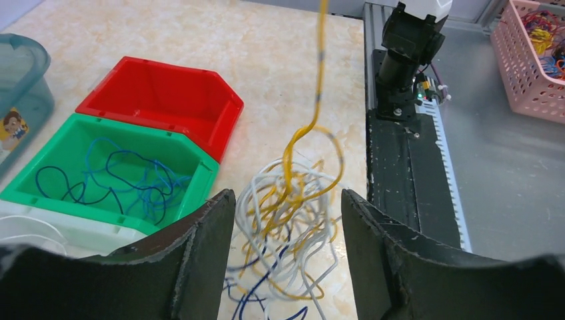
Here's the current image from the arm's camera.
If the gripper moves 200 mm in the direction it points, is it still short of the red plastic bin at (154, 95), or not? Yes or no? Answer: Yes.
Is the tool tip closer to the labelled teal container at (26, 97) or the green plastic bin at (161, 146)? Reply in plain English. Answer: closer: the green plastic bin
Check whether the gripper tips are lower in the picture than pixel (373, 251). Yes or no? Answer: No.
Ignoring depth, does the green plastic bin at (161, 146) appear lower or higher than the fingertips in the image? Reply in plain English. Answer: The green plastic bin at (161, 146) is higher in the image.
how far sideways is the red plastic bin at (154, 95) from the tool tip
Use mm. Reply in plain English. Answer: Should be 209 mm left.
